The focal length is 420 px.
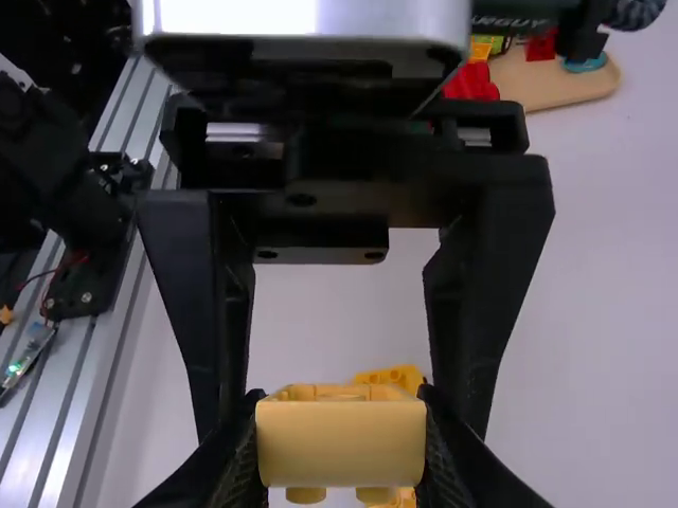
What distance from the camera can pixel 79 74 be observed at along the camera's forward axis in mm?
1702

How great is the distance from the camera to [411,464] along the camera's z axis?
7.9 cm

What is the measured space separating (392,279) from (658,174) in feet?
0.881

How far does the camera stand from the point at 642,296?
32.6cm

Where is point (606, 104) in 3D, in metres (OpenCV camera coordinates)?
(0.289, -0.168, 0.446)

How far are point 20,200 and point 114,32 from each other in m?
0.510

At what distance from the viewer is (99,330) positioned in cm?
38.4

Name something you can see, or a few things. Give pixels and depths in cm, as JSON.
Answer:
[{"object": "yellow block", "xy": [341, 446], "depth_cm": 7.8}]

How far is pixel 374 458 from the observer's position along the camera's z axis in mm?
79

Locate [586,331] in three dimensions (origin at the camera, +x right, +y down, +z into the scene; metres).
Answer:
(0.192, 0.057, 0.321)

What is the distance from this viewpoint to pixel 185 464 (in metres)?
0.062

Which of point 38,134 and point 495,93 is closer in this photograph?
point 38,134

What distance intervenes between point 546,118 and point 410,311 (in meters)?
0.275

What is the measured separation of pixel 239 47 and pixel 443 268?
9.7 centimetres

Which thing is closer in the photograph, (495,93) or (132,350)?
(132,350)

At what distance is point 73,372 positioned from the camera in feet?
1.205

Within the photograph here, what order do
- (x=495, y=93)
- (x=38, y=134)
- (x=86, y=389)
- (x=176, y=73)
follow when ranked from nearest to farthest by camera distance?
(x=176, y=73) → (x=38, y=134) → (x=86, y=389) → (x=495, y=93)

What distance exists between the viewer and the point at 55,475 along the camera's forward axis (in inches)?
12.73
